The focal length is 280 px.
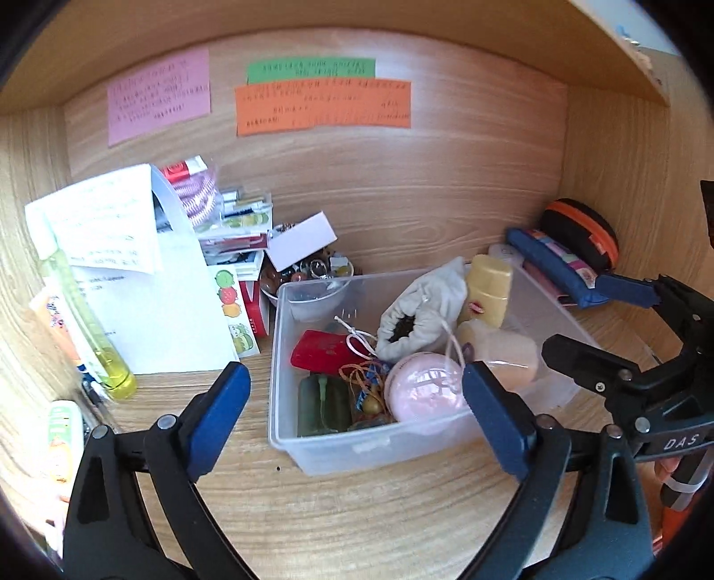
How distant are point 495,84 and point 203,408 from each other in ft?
1.495

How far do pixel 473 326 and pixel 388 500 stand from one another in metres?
0.150

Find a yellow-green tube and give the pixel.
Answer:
(85,312)

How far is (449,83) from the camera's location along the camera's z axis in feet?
0.873

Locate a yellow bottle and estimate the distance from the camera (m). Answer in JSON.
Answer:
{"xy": [488, 290], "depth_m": 0.214}

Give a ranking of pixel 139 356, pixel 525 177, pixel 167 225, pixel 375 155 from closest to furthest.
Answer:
1. pixel 167 225
2. pixel 139 356
3. pixel 375 155
4. pixel 525 177

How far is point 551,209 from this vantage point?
36.1cm

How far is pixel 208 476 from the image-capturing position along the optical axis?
0.158 m

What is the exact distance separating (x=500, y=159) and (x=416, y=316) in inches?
11.88

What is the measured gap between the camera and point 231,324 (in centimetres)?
24.3

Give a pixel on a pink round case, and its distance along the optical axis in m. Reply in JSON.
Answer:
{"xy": [419, 393], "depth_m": 0.178}

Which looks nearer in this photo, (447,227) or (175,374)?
(175,374)

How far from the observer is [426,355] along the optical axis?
188mm

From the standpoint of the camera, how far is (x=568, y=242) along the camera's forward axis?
0.329m

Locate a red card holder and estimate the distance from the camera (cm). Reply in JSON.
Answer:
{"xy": [321, 350], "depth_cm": 22.6}

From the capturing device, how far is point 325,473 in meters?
0.172

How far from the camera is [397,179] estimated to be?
0.330m

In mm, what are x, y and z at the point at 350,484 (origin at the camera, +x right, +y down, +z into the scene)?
(-5, 144, 165)

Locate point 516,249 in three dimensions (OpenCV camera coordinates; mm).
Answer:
(265, -66, 400)

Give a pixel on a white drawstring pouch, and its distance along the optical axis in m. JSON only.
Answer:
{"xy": [424, 304], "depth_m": 0.220}

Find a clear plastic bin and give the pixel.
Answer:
(285, 428)

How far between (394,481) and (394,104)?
1.245 ft

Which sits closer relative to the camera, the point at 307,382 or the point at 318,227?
the point at 307,382
